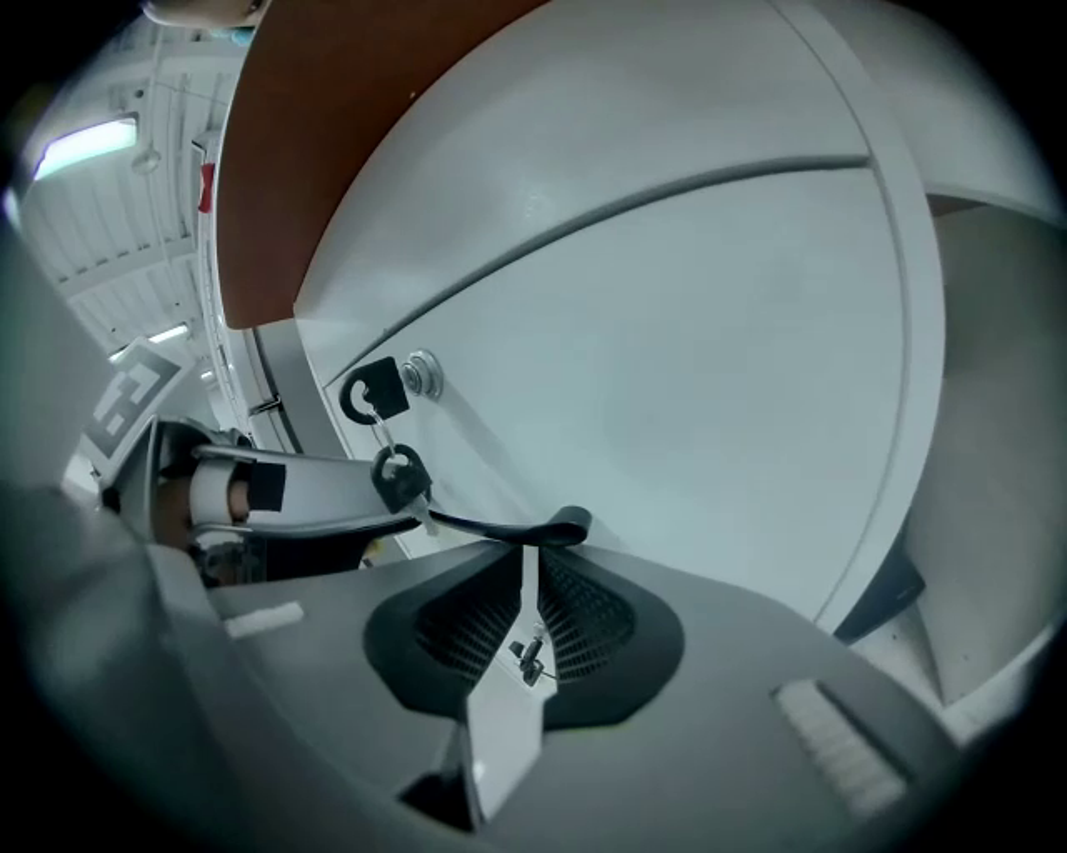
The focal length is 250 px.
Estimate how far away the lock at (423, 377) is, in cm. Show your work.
Real span ~ 2.2 cm
Edges: (411, 353), (435, 401)
Span in the image = sqrt((435 - 411)**2 + (401 - 353)**2) = 54 px
Distance from the camera = focal length * real span / span in the image = 250 * 2.2 / 54 = 10.2 cm
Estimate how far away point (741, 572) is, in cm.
6.4
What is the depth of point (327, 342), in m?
0.140
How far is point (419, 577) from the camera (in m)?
0.064
